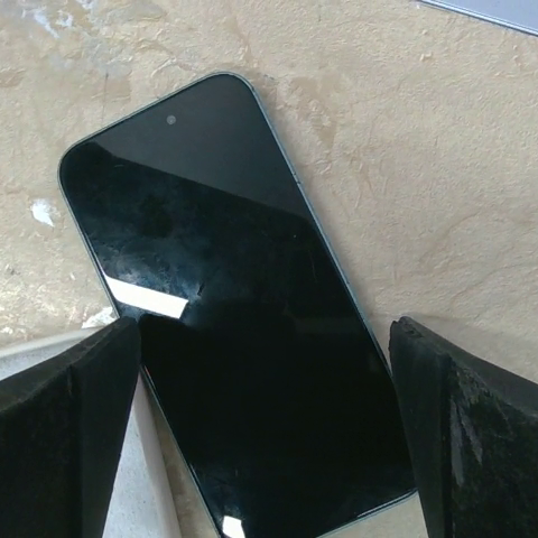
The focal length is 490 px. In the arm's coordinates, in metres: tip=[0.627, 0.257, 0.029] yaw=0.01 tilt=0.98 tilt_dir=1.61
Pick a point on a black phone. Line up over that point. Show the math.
Black phone: pixel (233, 280)
Where the gripper would land: (265, 326)
Offset right in the picture ≈ -0.010 m
Offset up in the picture ≈ 0.015 m
Picture right, in the arm's axes = (cos(yaw), sin(yaw)) = (cos(0.01), sin(0.01)) = (1.000, 0.010)
Picture up, in the arm's axes = (-sin(yaw), cos(yaw)) = (-0.010, 1.000)
Move = offset right * picture right + offset up * picture up = -0.010 * (1.000, 0.010) + 0.015 * (-0.010, 1.000) = (-0.010, 0.015) m
New position = tip + move = (0.627, 0.257) + (-0.010, 0.015) = (0.617, 0.272) m
Distance to move = sqrt((-0.010)^2 + 0.015^2) = 0.018 m
Lined up to begin with (within 0.02 m)? 0.018 < 0.02, so yes
